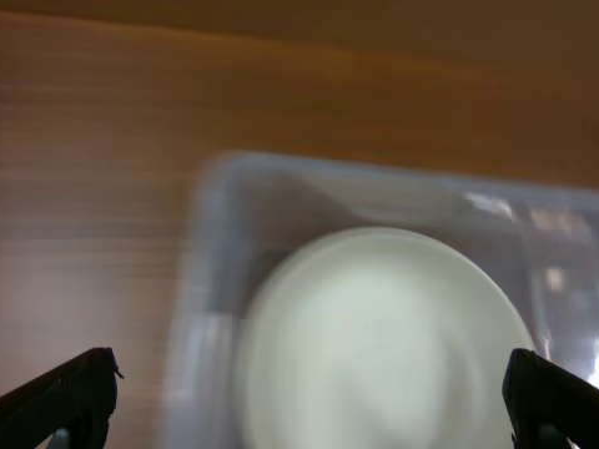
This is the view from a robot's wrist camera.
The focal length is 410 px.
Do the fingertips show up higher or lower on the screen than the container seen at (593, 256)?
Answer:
Lower
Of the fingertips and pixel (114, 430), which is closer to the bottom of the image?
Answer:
Pixel (114, 430)
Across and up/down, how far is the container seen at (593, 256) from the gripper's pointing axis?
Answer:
Right: 27.9 centimetres, down: 13.2 centimetres
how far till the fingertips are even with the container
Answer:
Approx. 27.7 centimetres
